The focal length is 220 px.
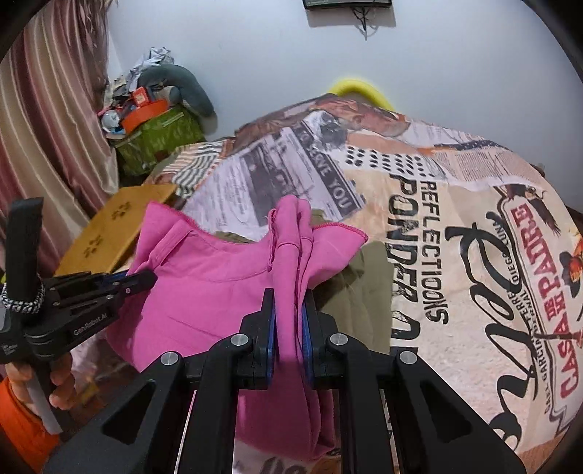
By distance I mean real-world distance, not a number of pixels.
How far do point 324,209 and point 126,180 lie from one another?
1525mm

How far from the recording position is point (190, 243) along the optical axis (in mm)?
221

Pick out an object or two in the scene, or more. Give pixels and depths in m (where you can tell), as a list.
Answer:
- newspaper-print cover (456,218): 0.215 m
- curtain (47,127)
- pink pants (219,288): 0.171 m
- cluttered green box (160,142): 1.040 m

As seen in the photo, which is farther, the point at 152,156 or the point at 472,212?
the point at 152,156

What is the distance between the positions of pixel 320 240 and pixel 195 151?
758mm

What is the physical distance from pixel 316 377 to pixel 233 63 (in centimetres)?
139.7

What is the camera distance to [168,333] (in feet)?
0.511

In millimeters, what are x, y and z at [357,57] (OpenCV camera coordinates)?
(343, -875, 761)

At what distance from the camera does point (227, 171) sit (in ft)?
1.253

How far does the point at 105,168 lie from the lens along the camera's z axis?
1.063 m

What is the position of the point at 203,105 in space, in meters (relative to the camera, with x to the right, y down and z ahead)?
(-0.499, -0.833, 1.132)

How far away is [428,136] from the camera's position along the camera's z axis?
0.311 m

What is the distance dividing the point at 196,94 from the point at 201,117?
212 mm

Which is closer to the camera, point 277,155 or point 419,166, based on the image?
point 419,166

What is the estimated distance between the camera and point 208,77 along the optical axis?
1037 mm

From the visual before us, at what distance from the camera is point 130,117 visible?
871 mm

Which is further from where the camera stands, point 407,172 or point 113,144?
point 113,144

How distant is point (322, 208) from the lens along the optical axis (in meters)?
0.292
